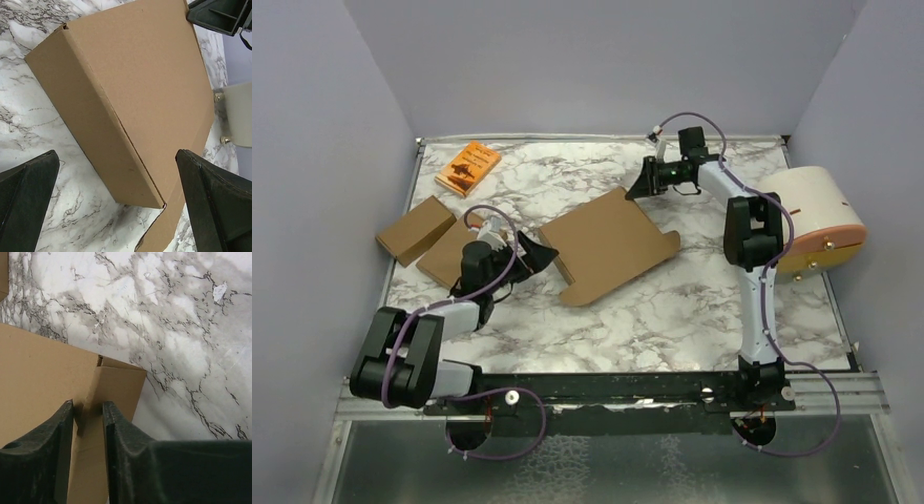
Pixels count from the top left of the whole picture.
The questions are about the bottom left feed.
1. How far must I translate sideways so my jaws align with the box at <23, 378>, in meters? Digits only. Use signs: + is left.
0.066
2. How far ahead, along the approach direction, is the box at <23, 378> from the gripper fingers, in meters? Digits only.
0.050
